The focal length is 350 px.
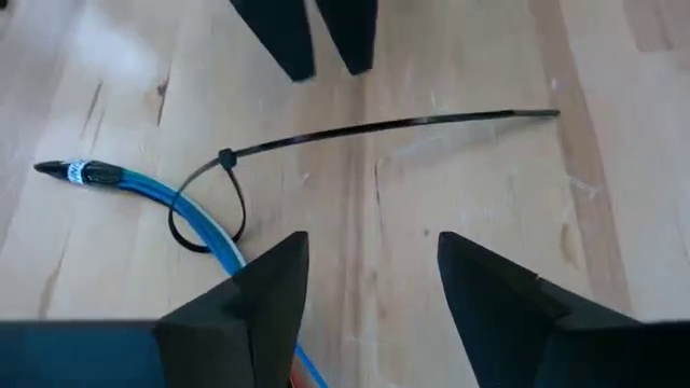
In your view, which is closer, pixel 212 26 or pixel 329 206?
pixel 329 206

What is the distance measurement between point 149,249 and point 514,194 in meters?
0.18

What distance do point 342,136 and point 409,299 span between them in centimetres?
8.8

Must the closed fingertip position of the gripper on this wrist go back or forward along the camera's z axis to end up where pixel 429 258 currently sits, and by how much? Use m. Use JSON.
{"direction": "forward", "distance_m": 0.046}

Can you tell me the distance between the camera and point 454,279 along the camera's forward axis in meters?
0.10

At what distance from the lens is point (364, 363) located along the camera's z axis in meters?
0.15

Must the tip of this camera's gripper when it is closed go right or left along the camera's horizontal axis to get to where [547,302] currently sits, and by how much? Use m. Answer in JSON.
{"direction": "right", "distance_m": 0.027}

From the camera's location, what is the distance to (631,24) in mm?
174

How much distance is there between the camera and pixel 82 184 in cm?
20.8

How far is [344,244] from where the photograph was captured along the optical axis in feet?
0.54

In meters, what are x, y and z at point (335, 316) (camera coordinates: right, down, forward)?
(-0.003, 0.054, 0.155)

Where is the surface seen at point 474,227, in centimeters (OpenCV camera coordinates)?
(5.9, 1.5, 15.6)

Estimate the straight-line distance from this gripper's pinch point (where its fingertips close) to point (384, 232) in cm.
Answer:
5.5

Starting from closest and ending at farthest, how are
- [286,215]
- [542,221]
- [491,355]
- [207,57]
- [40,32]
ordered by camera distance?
[491,355]
[542,221]
[286,215]
[207,57]
[40,32]

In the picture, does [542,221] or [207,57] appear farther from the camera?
[207,57]

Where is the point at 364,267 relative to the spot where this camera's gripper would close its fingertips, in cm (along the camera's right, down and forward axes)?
(0.0, 1.5, 5.0)

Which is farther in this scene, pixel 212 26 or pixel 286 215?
pixel 212 26

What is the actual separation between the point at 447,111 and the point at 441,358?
11.5 cm

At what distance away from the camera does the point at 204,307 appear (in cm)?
6.2

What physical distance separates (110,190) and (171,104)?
0.06 meters

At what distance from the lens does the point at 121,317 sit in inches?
6.85

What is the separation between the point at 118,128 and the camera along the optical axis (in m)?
0.22

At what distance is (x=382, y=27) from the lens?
20.4 cm

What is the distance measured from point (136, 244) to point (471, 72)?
0.20 meters

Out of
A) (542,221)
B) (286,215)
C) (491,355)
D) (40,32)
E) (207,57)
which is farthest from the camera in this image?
(40,32)

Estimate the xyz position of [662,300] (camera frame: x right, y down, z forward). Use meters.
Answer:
(0.123, 0.041, 0.133)

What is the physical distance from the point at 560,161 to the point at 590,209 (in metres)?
0.03
